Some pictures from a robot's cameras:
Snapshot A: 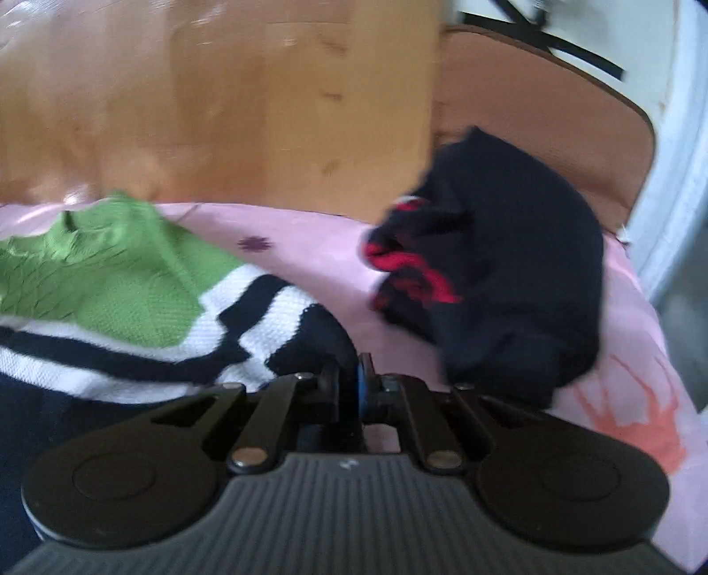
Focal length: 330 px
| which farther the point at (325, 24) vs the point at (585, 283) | The point at (325, 24) |
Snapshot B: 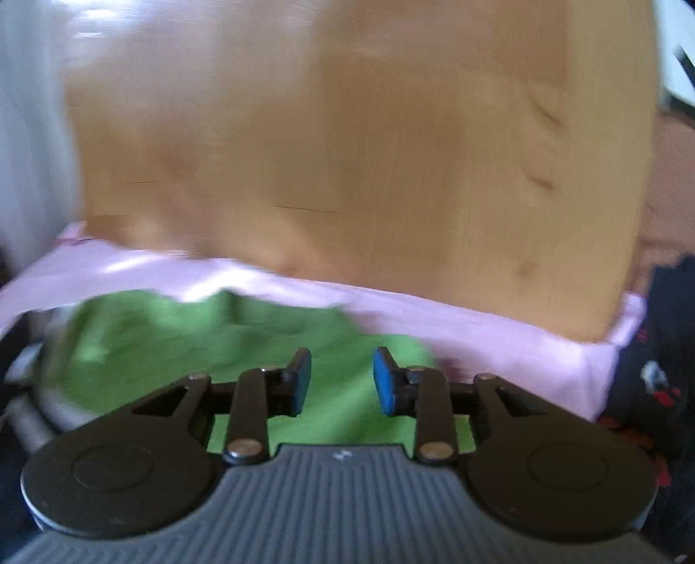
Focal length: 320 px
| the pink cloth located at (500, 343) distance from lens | 209 millimeters |
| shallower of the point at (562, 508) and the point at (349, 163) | The point at (562, 508) |
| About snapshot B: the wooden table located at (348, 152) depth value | 267 millimeters |
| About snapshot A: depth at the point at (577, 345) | 142 millimeters |
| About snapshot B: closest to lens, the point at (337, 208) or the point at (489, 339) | The point at (489, 339) |
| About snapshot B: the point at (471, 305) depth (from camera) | 254 millimeters |
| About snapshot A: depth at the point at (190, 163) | 351 millimeters |
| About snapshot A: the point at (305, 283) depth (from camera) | 218 millimeters |
